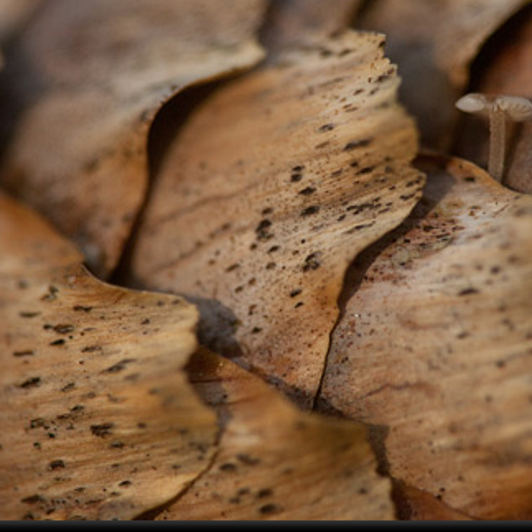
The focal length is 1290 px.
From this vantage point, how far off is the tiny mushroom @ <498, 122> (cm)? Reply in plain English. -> Roughly 5.3 cm.
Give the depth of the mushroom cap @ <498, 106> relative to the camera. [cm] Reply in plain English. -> The depth is 5.3 cm.
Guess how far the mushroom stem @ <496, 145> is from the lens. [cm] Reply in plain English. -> Its depth is about 5.3 cm.
